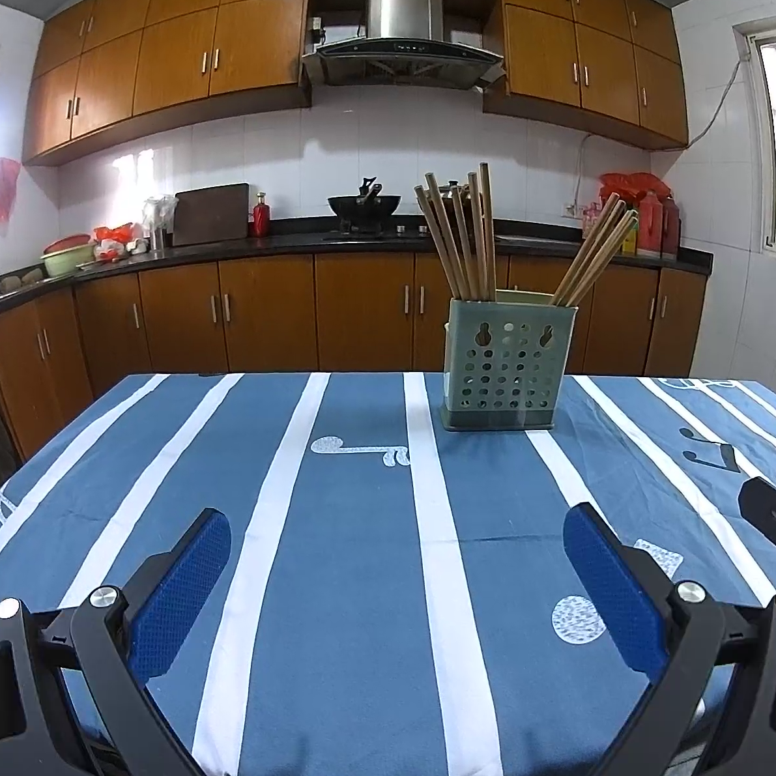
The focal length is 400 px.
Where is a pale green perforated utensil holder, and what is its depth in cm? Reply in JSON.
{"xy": [505, 348], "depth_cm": 39.4}
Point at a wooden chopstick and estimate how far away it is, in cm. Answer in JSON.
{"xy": [610, 245], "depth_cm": 32.8}
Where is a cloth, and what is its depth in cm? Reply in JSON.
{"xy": [400, 633], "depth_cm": 20.8}
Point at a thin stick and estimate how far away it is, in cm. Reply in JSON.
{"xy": [432, 225], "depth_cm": 32.0}
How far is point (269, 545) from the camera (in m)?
0.27
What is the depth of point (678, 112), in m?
1.37
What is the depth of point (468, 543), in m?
0.28
